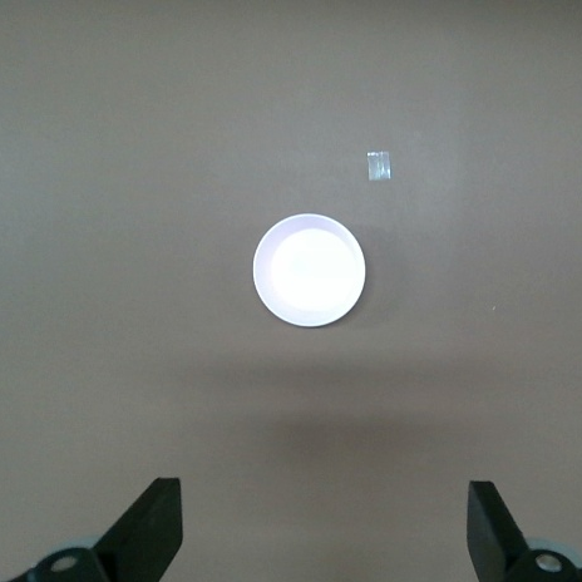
Which way and how far, horizontally and vertically, to line the fingers up with the pink bowl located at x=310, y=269? left: 4 cm, up: 7 cm
Moving forward 70 cm along where it's aimed, does the hand stay short of the pink bowl? Reply YES or NO. NO
